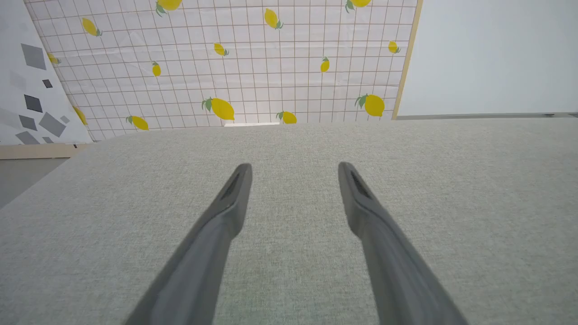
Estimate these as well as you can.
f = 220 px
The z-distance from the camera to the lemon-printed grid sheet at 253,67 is 78.5 cm.
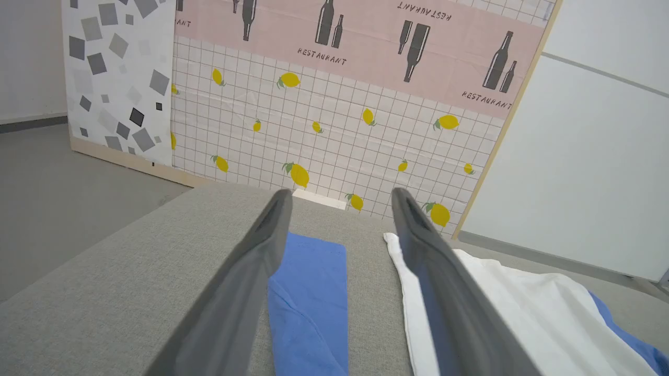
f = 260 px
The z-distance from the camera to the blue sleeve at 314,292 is 31.7 cm.
